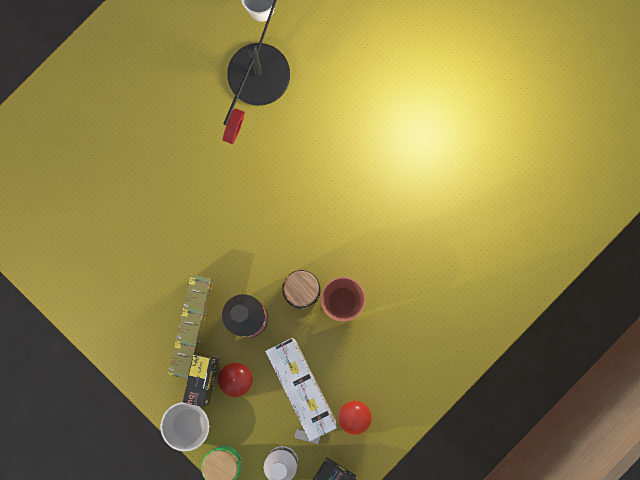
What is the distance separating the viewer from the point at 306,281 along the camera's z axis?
2.71 m

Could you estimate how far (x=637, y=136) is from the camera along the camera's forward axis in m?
2.83

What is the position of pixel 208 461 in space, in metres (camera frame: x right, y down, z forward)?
(-0.205, 0.407, 2.671)

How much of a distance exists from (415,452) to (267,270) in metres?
0.98

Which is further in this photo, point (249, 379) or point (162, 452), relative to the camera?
point (162, 452)

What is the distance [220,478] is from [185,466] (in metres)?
0.95

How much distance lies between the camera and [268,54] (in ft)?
9.29

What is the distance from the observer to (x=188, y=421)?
2785mm

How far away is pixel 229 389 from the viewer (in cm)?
273.8

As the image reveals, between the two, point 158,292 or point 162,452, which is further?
point 162,452

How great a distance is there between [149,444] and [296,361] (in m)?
1.21

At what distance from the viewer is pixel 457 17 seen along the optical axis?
2.85 meters

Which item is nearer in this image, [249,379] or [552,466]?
[249,379]

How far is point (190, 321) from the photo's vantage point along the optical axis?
2.72m

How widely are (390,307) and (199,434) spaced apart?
0.44 m

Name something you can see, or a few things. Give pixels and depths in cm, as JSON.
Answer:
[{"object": "jar", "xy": [301, 289], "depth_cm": 271.3}]

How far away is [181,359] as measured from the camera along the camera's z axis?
271.6cm

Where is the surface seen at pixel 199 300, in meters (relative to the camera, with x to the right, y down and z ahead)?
(-0.226, 0.113, 2.725)
